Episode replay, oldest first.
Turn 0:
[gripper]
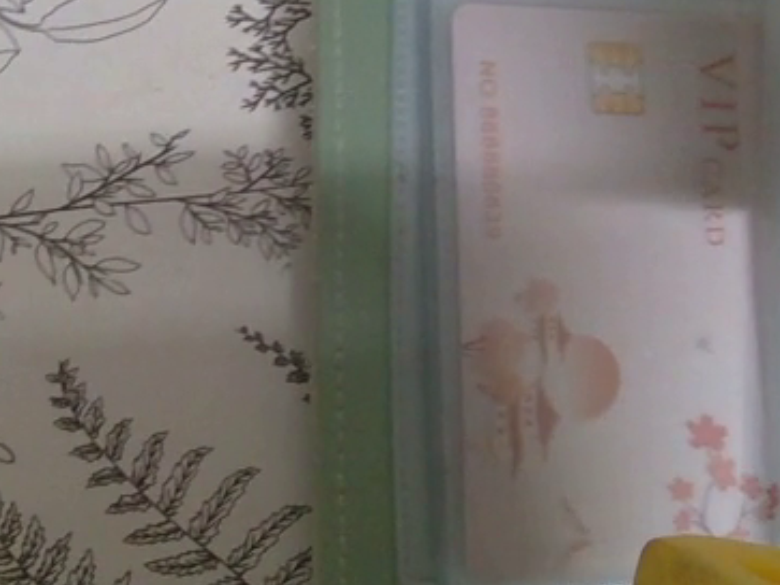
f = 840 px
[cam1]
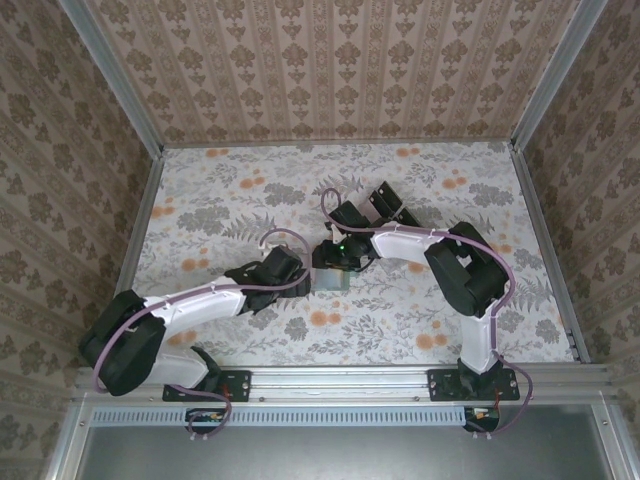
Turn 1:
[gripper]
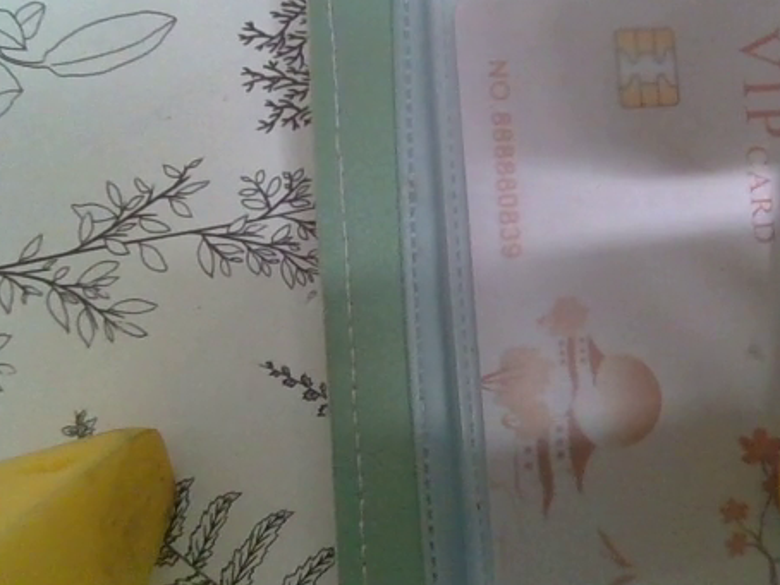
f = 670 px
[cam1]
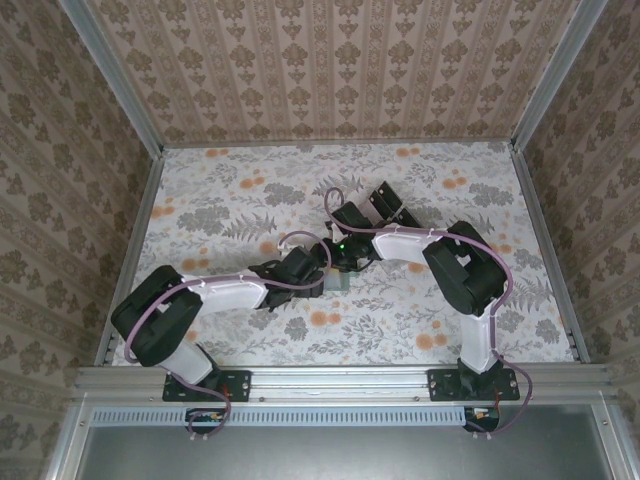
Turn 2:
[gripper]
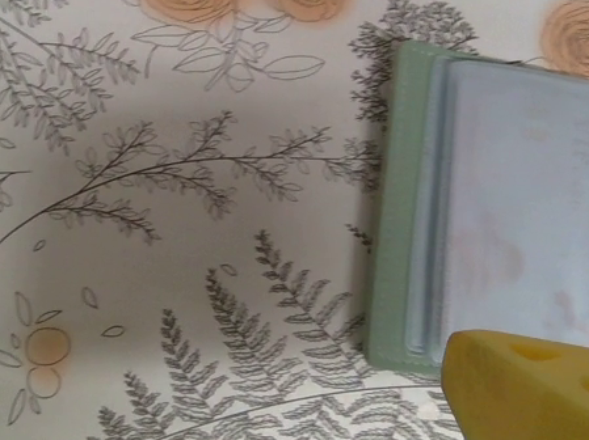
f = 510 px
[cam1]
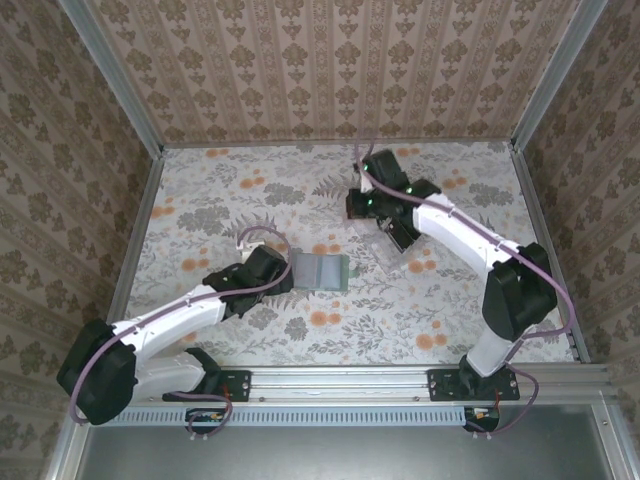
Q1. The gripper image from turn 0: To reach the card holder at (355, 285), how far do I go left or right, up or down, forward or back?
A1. 0.4 inches to the right, 0.5 inches up, 1.7 inches forward

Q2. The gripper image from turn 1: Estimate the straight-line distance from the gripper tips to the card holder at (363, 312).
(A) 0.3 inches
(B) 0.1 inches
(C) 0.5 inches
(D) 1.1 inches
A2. D

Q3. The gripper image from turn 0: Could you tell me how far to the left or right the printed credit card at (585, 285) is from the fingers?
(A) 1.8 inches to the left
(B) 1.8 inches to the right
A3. B

